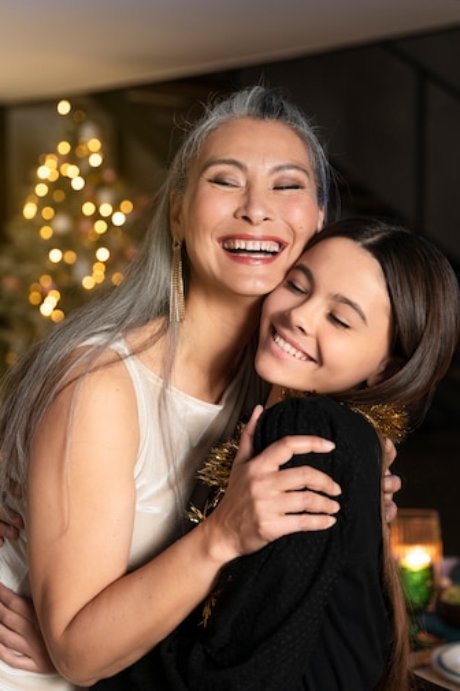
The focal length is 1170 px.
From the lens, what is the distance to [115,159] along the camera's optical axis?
962 centimetres

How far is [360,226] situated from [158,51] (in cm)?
511

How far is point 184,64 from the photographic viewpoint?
7.09 m

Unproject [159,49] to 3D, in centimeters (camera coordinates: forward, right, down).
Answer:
(640, -38, -161)

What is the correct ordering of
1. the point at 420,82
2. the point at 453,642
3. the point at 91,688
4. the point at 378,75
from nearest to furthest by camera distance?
the point at 91,688, the point at 453,642, the point at 420,82, the point at 378,75

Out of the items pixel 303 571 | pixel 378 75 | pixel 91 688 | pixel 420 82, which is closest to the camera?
pixel 303 571

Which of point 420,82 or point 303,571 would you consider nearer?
point 303,571

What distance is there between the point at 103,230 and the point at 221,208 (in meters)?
5.36

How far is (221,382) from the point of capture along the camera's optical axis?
1.80 metres

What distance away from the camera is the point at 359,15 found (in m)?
5.38

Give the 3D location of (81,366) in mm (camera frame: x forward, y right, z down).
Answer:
(1543, -196, 27)

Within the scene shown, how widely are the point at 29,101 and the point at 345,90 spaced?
345 cm

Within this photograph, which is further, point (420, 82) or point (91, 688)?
point (420, 82)

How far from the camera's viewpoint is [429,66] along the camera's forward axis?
35.0ft

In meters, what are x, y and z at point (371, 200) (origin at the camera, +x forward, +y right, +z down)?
(9.52, 1.15, -1.18)

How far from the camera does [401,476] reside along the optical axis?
1.87 m

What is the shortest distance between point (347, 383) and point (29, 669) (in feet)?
2.06

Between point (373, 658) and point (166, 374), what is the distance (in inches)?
19.4

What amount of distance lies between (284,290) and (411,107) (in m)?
9.61

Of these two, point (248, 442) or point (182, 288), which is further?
point (182, 288)

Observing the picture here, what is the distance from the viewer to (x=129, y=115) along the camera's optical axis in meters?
8.87

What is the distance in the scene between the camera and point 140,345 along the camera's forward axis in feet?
5.43

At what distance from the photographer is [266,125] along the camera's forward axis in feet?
5.74
